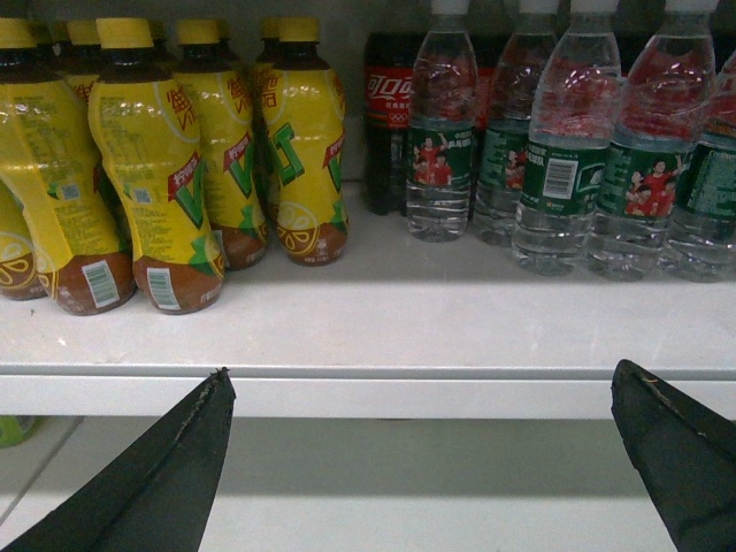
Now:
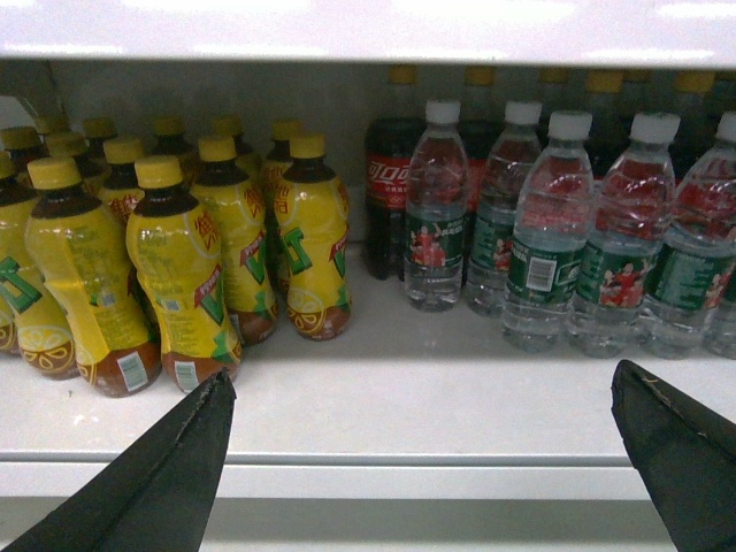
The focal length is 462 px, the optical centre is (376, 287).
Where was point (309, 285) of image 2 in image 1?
[301, 197]
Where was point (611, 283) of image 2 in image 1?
[639, 187]
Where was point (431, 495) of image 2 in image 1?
[439, 415]
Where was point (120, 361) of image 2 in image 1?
[85, 269]
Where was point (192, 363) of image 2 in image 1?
[167, 270]
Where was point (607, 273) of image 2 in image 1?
[635, 175]
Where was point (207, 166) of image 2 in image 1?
[185, 50]
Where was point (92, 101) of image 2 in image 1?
[67, 18]
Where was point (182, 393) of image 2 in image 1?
[157, 311]
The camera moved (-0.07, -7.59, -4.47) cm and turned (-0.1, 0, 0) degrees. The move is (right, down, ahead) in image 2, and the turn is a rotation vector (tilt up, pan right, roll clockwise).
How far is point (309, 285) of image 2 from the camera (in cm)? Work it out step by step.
Match in image 1: (301, 197)
Lens distortion: small
Corrected for the turn = (301, 197) rotated by (0.1, 0, 0) degrees = (301, 196)
Disparity in y = 196 − 285 = -89 px
Pixels from centre = 196 − 287 = -91 px
Depth = (focal length × move down − pixels from centre × move ahead) / disparity = (462 × (-7.59) − (-91) × (-4.47)) / (-89) = (-3506.58 − 406.77) / (-89) = -3913.35 / (-89) = 44.0 cm
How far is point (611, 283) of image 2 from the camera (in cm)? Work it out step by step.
Match in image 1: (639, 187)
Lens distortion: small
Corrected for the turn = (639, 187) rotated by (0.1, 0, 0) degrees = (639, 186)
Disparity in y = 186 − 283 = -97 px
Pixels from centre = 186 − 287 = -101 px
Depth = (focal length × move down − pixels from centre × move ahead) / disparity = (462 × (-7.59) − (-101) × (-4.47)) / (-97) = (-3506.58 − 451.47) / (-97) = -3958.05 / (-97) = 40.8 cm
